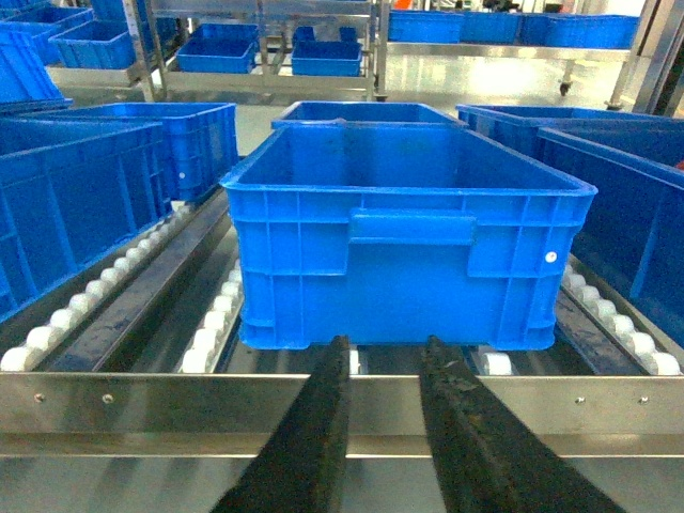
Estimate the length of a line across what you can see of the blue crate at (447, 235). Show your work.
True span ~ 29.3 cm
Endpoints: (238, 235), (573, 236)
Span in the image = sqrt((573 - 238)**2 + (236 - 235)**2) = 335 px
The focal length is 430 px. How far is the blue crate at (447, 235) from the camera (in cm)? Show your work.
Distance = focal length * true span / span in the image = 430 * 29.3 / 335 = 37.6 cm
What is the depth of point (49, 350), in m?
0.421
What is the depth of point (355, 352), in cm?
41.8
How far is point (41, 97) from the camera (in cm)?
109.0
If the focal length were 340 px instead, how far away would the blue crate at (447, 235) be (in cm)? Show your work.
Distance = focal length * true span / span in the image = 340 * 29.3 / 335 = 29.7 cm
